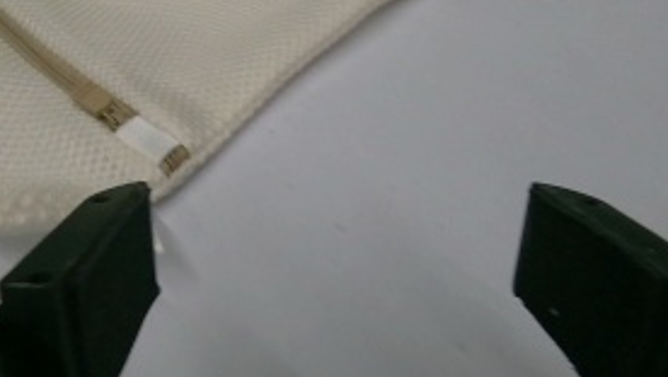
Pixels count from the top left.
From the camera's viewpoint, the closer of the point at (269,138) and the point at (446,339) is the point at (446,339).
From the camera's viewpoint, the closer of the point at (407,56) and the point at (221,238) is the point at (221,238).
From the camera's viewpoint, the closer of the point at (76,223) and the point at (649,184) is the point at (76,223).
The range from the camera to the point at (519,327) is 16 cm.
